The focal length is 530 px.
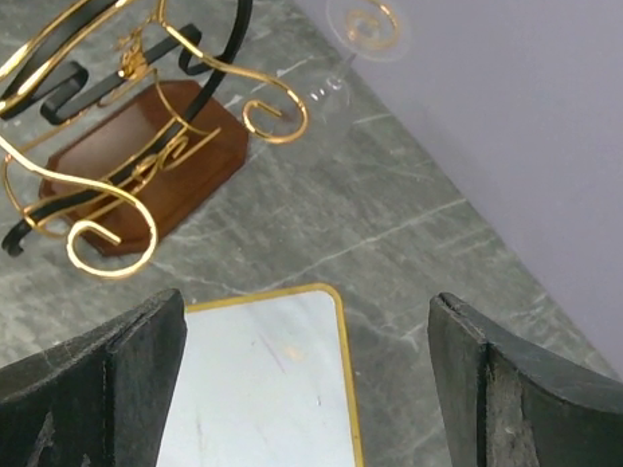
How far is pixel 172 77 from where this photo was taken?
62.6 centimetres

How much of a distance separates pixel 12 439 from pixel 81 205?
1.530 ft

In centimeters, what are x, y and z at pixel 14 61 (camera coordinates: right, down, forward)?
(-16.4, -9.5, 29.4)

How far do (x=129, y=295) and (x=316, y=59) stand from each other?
38.4cm

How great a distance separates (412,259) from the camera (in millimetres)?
637

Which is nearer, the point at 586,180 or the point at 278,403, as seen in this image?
the point at 278,403

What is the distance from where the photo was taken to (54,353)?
3.75 inches

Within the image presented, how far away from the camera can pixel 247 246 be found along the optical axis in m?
0.584

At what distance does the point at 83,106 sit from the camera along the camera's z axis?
369mm

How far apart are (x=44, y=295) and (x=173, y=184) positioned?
167mm

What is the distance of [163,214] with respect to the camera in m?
0.555

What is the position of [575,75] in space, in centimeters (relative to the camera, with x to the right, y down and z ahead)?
(24.7, -14.7, 48.4)

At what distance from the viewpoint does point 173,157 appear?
0.569 metres

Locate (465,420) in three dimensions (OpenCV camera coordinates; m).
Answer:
(0.034, 0.042, 0.116)

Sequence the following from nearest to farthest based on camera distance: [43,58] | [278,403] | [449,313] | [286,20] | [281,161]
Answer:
[449,313]
[43,58]
[278,403]
[281,161]
[286,20]

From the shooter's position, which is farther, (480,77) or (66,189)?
(480,77)

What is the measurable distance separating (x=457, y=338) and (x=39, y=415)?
87 millimetres

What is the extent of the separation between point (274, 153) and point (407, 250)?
0.198 metres

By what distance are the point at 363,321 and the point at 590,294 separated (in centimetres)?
28.1

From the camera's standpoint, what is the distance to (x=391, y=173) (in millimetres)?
670

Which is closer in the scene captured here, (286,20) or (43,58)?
(43,58)

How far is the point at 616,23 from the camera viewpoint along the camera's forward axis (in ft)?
1.410

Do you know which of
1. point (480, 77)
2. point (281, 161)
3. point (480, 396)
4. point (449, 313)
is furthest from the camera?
point (281, 161)
